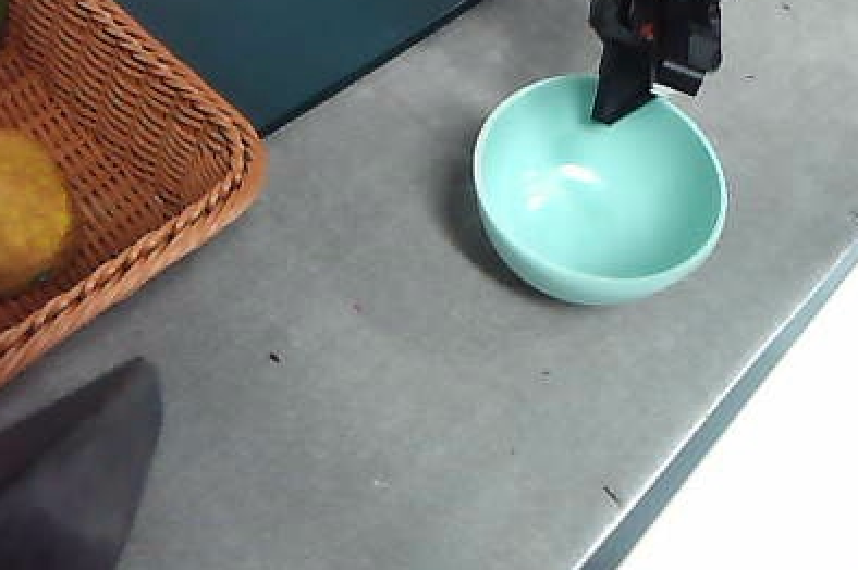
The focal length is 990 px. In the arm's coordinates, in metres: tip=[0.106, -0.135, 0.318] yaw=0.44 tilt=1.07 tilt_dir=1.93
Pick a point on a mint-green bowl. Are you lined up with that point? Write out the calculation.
Mint-green bowl: at (602, 190)
Where the gripper would land, going straight down: below the image
Gap right in the image ≈ 0.076 m
Gap up in the image ≈ 0.251 m
Image right, in the arm's axes = (cos(yaw), sin(yaw)) = (cos(0.44), sin(0.44)) = (0.905, 0.426)
Image up, in the arm's axes = (-sin(yaw), cos(yaw)) = (-0.426, 0.905)
Move = gap right × image right + gap up × image up = 0.076 × (0.905, 0.426) + 0.251 × (-0.426, 0.905) = (-0.038, 0.260) m
Goal = tip + move = (0.106, -0.135) + (-0.038, 0.260) = (0.068, 0.125) m
Distance to move = √((-0.038)² + 0.260²) = 0.263 m
Lined up (within 0.02 m)? 0.263 ≥ 0.02, so no
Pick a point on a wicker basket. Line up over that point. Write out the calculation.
Wicker basket: at (146, 120)
Where the gripper would land, going straight down: below the image
Gap right in the image ≈ -0.143 m
Gap up in the image ≈ 0.243 m
Image right, in the arm's axes = (cos(yaw), sin(yaw)) = (cos(0.44), sin(0.44)) = (0.905, 0.426)
Image up, in the arm's axes = (-sin(yaw), cos(yaw)) = (-0.426, 0.905)
Move = gap right × image right + gap up × image up = -0.143 × (0.905, 0.426) + 0.243 × (-0.426, 0.905) = (-0.233, 0.159) m
Goal = tip + move = (0.106, -0.135) + (-0.233, 0.159) = (-0.127, 0.024) m
Distance to move = √((-0.233)² + 0.159²) = 0.282 m
Lined up before the move (within 0.02 m)? 0.282 ≥ 0.02, so no
